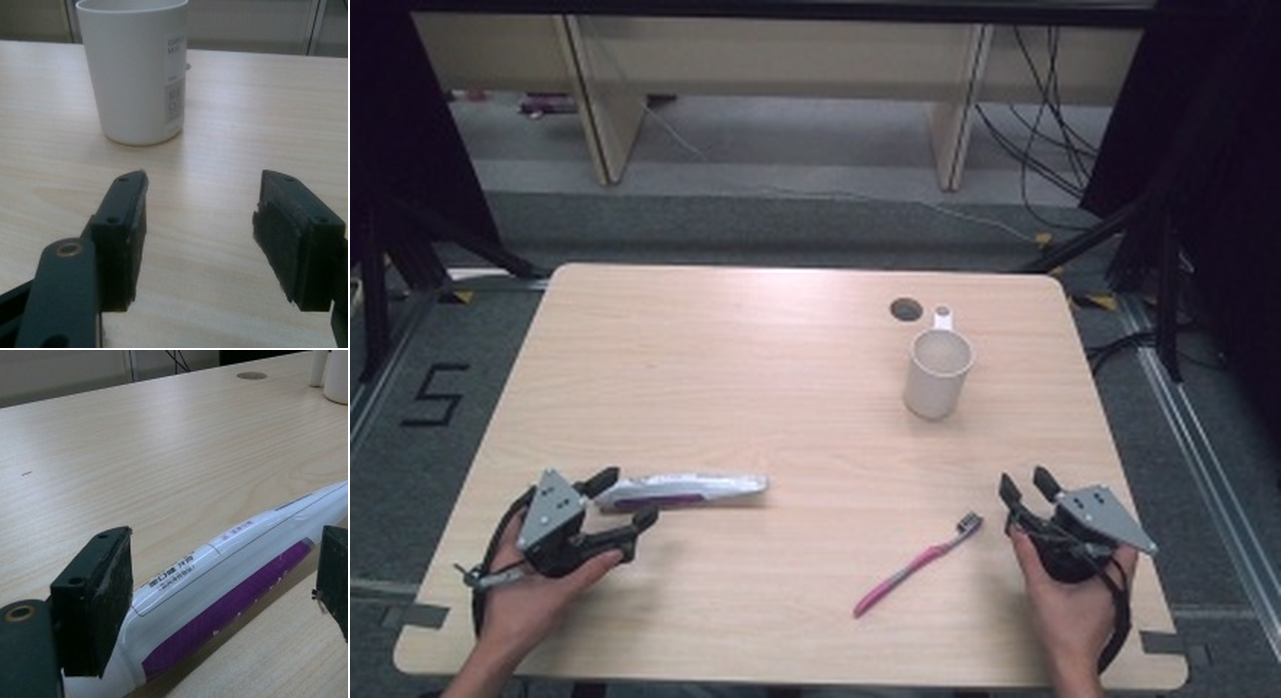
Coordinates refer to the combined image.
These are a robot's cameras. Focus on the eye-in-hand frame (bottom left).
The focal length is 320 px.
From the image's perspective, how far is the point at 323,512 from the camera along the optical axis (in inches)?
6.24

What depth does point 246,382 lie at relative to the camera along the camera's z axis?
456mm

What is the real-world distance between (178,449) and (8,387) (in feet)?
4.564

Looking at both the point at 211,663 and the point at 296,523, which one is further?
the point at 296,523

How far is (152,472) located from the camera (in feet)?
0.848

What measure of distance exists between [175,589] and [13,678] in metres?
0.079

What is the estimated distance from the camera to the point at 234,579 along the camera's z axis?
137mm

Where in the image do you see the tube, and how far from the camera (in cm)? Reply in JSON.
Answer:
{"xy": [234, 573], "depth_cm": 13.7}

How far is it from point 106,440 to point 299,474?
18.3 centimetres

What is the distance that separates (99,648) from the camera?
0.237 ft

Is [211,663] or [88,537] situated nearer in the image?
[211,663]

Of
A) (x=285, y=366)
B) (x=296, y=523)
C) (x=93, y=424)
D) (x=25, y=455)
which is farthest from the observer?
(x=285, y=366)

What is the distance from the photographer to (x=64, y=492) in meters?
0.242

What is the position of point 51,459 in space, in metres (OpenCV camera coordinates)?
(-0.107, -0.057, 0.286)

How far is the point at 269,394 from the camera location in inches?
16.15

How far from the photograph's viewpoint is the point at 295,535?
15.1 cm

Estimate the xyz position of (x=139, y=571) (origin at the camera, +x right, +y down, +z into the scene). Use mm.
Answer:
(-18, 26, 175)

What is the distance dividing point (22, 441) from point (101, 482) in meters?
0.124
